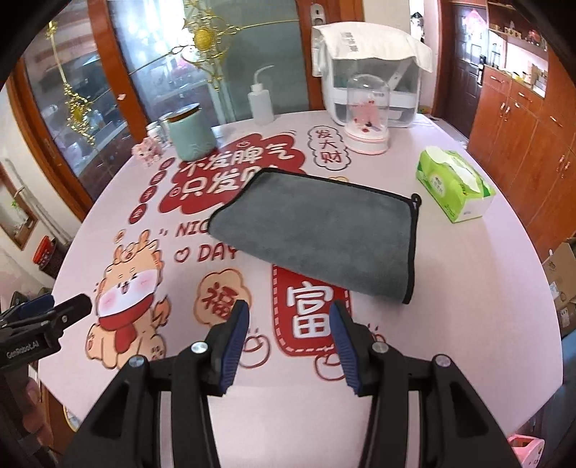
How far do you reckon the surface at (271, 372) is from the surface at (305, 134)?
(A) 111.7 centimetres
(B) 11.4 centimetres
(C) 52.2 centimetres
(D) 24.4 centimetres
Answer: C
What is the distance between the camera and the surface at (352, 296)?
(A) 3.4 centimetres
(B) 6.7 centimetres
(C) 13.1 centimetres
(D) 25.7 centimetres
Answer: D
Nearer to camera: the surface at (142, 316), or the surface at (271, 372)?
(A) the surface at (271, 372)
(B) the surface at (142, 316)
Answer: A
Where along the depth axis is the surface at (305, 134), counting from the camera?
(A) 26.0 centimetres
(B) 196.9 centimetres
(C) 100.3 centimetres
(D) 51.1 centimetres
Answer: D
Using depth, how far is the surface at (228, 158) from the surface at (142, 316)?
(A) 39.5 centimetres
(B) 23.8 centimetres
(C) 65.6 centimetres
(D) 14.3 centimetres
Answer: A
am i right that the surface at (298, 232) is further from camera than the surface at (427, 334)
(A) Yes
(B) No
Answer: A
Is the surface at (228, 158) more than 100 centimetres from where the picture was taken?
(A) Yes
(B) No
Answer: B
